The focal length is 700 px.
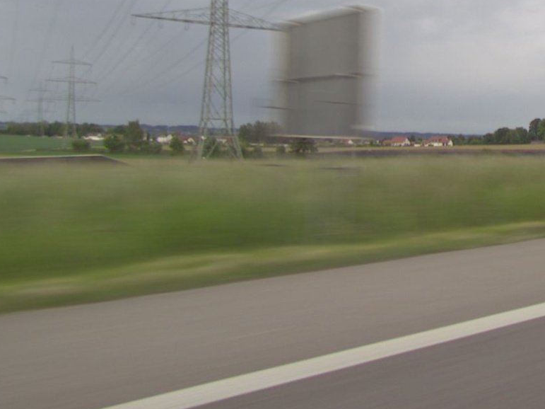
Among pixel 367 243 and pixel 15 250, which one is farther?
pixel 367 243

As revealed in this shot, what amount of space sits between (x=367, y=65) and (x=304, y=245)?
9.32 ft

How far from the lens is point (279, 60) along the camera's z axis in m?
13.0

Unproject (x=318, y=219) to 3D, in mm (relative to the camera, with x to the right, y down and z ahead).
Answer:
(728, 220, 11043)

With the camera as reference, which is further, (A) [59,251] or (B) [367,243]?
(B) [367,243]

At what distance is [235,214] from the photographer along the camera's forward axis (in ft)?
35.2

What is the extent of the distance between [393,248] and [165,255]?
3031mm

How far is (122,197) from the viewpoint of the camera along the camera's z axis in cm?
1154

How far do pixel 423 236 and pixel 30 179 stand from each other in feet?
22.0

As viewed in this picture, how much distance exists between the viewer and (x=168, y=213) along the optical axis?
10.4 meters

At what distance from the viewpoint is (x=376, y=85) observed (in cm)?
1059

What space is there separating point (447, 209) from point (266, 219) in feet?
12.4

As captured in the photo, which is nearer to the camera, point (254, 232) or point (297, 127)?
point (254, 232)

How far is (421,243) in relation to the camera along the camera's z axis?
10.1m

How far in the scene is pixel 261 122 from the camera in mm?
12530

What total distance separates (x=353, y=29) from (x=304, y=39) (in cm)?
161

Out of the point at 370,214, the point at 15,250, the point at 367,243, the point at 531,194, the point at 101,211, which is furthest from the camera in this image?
the point at 531,194

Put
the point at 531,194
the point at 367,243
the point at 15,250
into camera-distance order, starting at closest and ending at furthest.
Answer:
the point at 15,250, the point at 367,243, the point at 531,194

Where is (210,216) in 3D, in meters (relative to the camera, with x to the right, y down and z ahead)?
(-0.82, 0.14, 10.24)

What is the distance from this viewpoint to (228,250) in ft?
33.3

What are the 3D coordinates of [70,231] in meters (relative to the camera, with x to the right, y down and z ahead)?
(-2.51, 0.31, 9.73)

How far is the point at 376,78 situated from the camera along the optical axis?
34.7 feet

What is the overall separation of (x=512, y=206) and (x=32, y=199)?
8.61 meters
